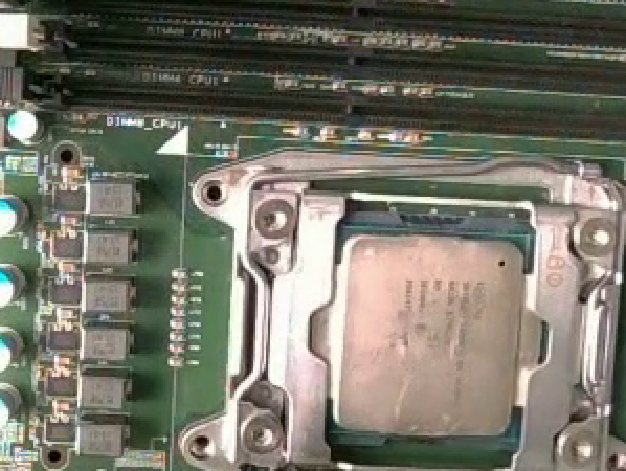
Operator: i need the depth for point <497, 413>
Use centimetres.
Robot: 18 cm
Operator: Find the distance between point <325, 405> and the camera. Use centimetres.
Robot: 18 cm
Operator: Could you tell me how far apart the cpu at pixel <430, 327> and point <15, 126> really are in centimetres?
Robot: 10 cm
